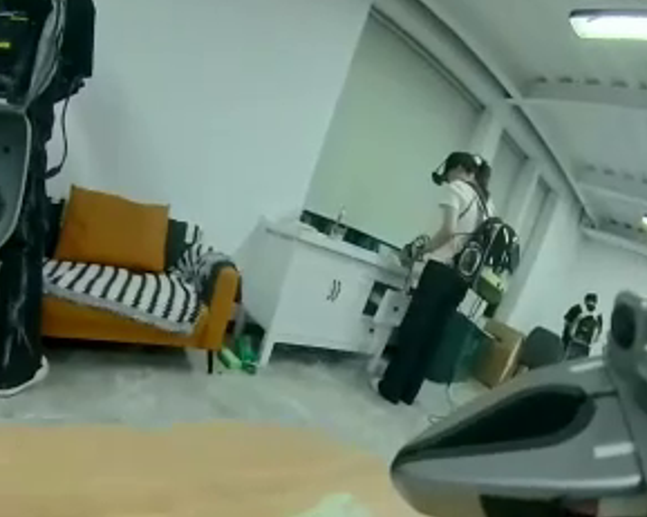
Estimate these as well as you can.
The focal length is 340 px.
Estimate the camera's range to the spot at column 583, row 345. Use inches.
119.8 inches
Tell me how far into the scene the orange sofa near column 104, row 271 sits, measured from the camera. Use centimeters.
129.5 centimeters
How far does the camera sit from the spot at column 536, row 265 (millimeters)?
3969 millimeters
